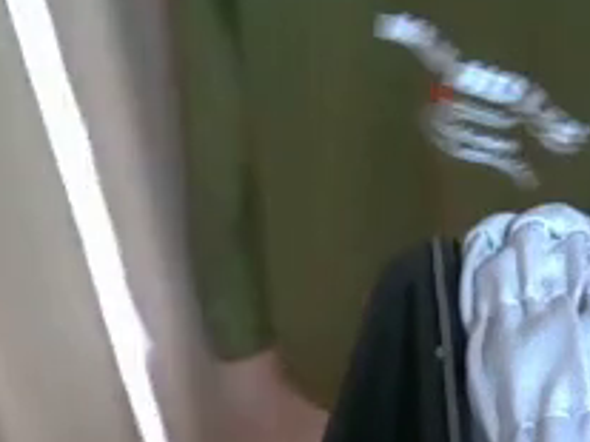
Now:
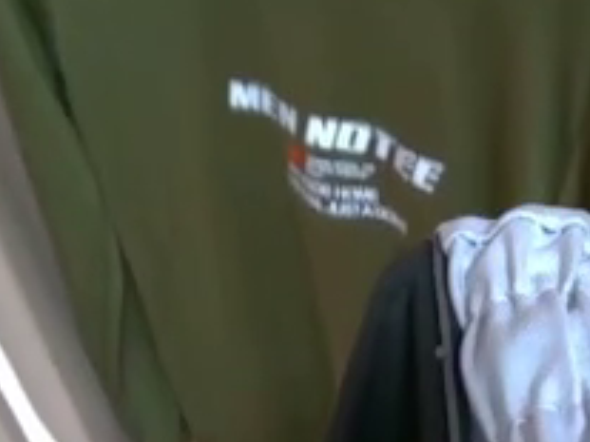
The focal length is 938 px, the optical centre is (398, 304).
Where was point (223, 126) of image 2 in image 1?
[373, 55]
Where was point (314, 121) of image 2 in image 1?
[471, 66]
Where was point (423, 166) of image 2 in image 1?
[570, 128]
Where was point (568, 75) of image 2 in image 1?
out of view
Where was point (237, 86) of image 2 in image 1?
[403, 19]
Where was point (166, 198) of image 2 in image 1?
[301, 114]
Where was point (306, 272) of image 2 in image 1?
[422, 208]
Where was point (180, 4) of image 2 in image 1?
out of view
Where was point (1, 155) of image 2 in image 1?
[148, 46]
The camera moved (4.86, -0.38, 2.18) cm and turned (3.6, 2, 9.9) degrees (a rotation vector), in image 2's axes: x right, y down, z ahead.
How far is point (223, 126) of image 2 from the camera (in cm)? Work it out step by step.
In image 1: (373, 55)
Lens distortion: small
With the camera's turn undone = (373, 55) rotated by (-3.6, -2, -9.9) degrees = (304, 127)
Shift in x = 304 - 223 = 81 px
Pixels from centre = 304 - 398 = -94 px
Depth = (focal length × move right - pixels from centre × move ahead) / shift = (938 × 4.86 - (-94) × 2.18) / 81 = (4558.68 - (-204.92)) / 81 = 4763.6 / 81 = 58.8 cm
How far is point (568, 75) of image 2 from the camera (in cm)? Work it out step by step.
In image 1: out of view, so can't triangulate
Depth by eye ≈ 44.8 cm
